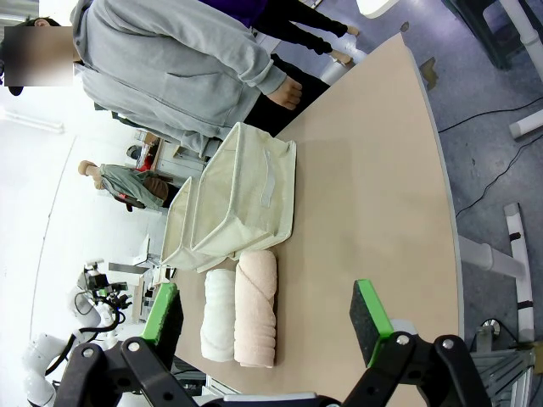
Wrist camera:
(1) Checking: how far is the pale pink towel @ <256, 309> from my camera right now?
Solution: 20.6 inches
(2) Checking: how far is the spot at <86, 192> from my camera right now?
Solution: 193.6 inches
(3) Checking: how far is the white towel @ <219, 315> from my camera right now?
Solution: 25.3 inches
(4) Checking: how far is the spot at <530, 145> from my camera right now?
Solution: 34.0 inches
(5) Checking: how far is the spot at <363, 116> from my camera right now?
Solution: 18.4 inches
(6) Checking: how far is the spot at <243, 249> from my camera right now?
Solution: 26.1 inches
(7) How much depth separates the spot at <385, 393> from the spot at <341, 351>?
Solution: 12.5 inches
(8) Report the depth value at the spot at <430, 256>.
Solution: 12.3 inches
